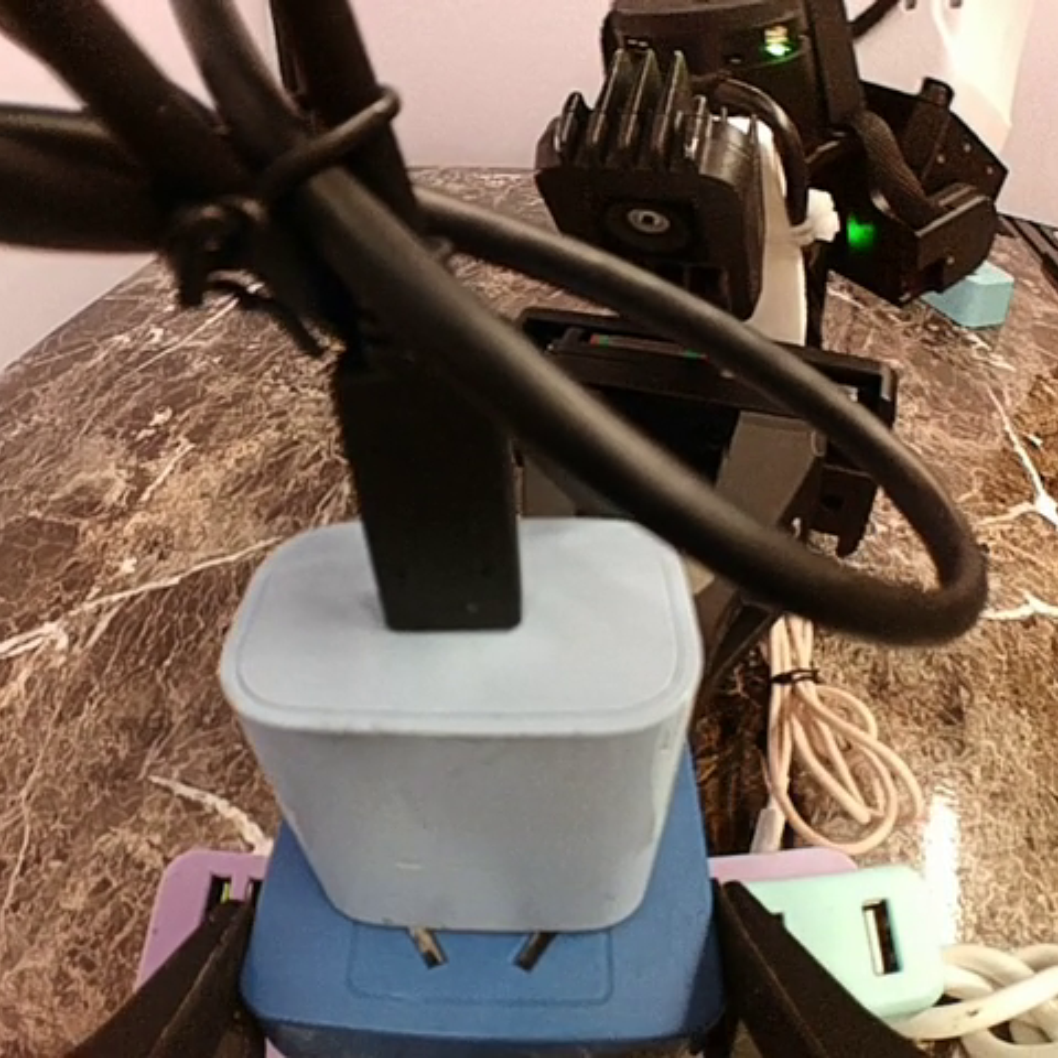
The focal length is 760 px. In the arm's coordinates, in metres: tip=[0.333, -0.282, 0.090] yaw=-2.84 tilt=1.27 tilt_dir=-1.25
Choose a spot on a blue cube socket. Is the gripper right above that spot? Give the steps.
Blue cube socket: at (336, 986)
Going straight down, the gripper lands at: (484, 932)
Offset right in the picture ≈ -0.017 m
Offset up in the picture ≈ -0.011 m
Picture right, in the arm's axes = (cos(yaw), sin(yaw)) = (cos(-2.84), sin(-2.84)) = (-0.955, -0.297)
Picture up, in the arm's axes = (-sin(yaw), cos(yaw)) = (0.297, -0.955)
Move = offset right × picture right + offset up × picture up = -0.017 × (-0.955, -0.297) + (-0.011) × (0.297, -0.955) = (0.013, 0.016) m
Goal = tip + move = (0.333, -0.282) + (0.013, 0.016) = (0.346, -0.266) m
Distance to move = √(0.013² + 0.016²) = 0.021 m
Lined up (within 0.02 m)? 0.021 ≥ 0.02, so no
